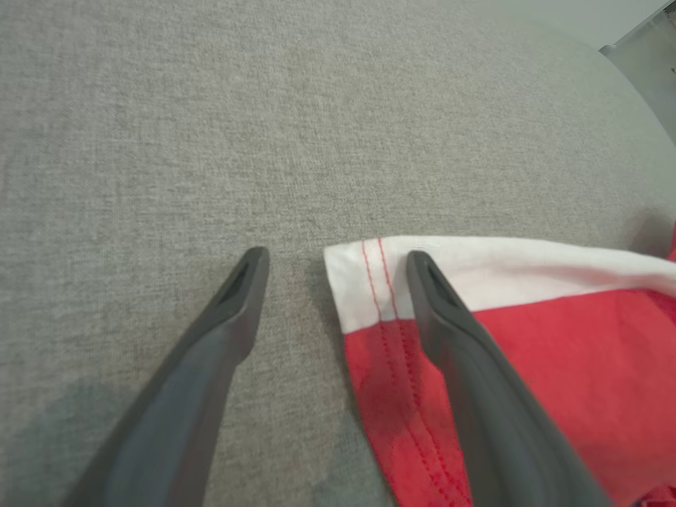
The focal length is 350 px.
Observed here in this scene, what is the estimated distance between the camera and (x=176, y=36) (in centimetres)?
11.8

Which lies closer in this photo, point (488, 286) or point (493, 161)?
point (488, 286)

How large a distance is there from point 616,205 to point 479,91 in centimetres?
12.2

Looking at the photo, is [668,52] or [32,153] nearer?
[32,153]

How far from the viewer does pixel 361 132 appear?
0.461ft

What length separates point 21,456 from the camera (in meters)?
0.068

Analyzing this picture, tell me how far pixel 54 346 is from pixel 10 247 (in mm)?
26

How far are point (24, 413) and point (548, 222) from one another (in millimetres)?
214

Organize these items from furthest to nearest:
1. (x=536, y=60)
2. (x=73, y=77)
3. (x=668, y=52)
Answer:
(x=668, y=52) > (x=536, y=60) > (x=73, y=77)

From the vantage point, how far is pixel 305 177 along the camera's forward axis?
12.0 centimetres

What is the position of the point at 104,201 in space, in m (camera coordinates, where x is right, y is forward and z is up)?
(-0.063, 0.089, 0.014)

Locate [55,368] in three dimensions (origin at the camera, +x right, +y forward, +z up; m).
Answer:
(-0.064, 0.074, -0.026)

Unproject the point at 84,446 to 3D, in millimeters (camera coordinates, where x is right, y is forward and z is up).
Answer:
(-56, 73, -43)

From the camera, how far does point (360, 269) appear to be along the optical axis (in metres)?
0.112

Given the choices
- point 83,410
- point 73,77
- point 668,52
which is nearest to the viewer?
point 83,410

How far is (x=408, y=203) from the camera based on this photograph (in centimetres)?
13.8

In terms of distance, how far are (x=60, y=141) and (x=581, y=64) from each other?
0.429 m

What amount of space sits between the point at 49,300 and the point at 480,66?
24.7cm

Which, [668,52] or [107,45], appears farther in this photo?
[668,52]

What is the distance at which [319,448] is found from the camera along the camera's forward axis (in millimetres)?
95

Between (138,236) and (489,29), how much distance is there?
0.945 ft

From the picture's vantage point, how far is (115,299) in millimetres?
84

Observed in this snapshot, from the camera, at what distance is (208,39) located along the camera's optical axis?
0.123 metres
